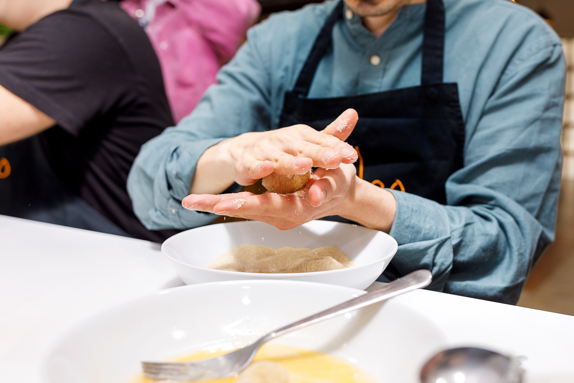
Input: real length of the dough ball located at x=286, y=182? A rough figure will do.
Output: 4 cm.
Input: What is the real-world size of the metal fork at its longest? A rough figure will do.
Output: 21 cm.
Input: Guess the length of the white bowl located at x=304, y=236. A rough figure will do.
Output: 23 cm.
